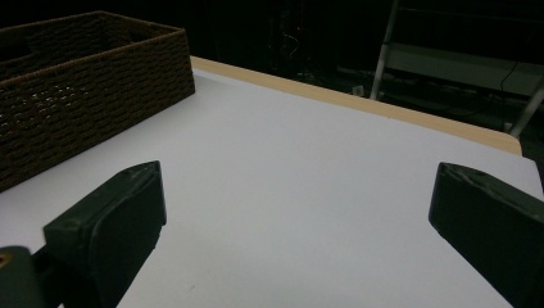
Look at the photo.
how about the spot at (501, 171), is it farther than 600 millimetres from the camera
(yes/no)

no

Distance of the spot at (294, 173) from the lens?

363 millimetres

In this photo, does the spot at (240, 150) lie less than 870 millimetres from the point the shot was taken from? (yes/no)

yes

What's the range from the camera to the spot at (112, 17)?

571 millimetres

